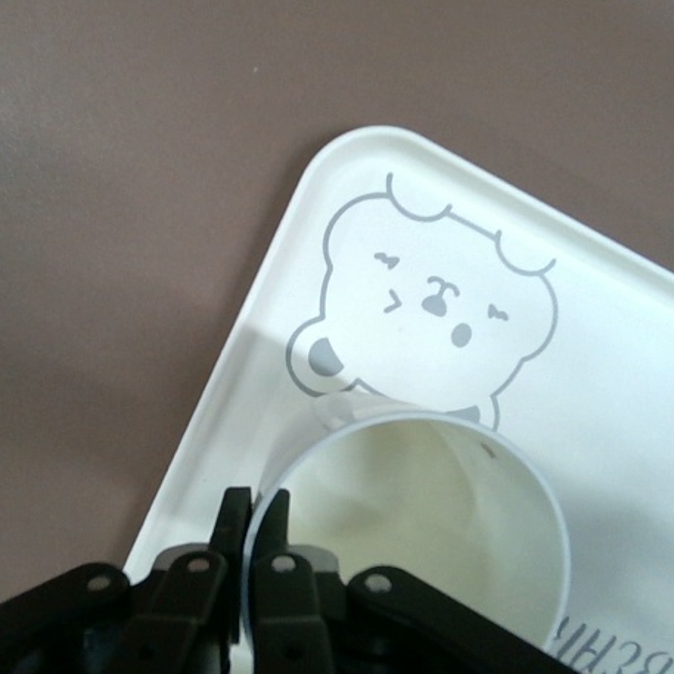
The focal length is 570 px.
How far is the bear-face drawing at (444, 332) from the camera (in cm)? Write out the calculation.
True size ≈ 9.0 cm
Endpoints: (326, 272), (519, 371)
Size in pixels = √((519 - 326)² + (371 - 272)²) = 217 px
Depth = focal length · true size / size in pixels = 570 · 9.0 / 217 = 23.6 cm
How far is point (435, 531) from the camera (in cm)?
18.5
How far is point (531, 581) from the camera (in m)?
0.146
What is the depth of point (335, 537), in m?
0.208
